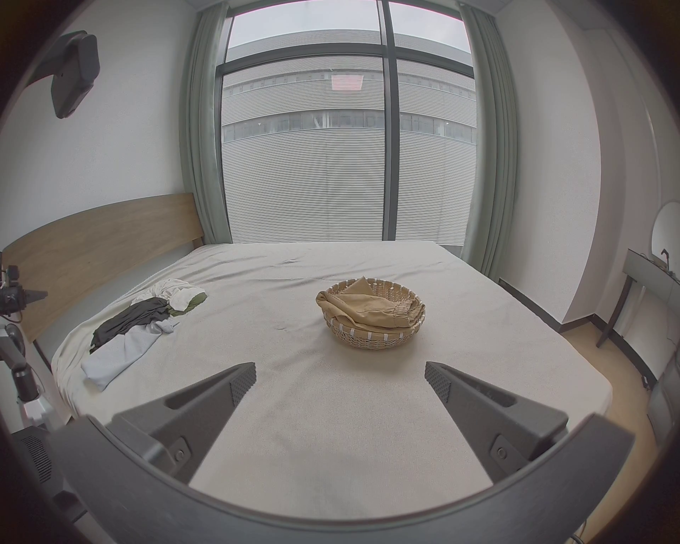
Question: Depth-wise, the spot at (407, 223) or the spot at (212, 355): which comes first?
Answer: The spot at (212, 355).

Question: I need to know if the spot at (451, 257) is closer than 0.5 metres to the camera. Write 1 for yes and 0 for no.
Answer: 0

Question: Please estimate how far the spot at (274, 188) lies from the spot at (244, 169).
Answer: Somewhere around 0.32 metres.

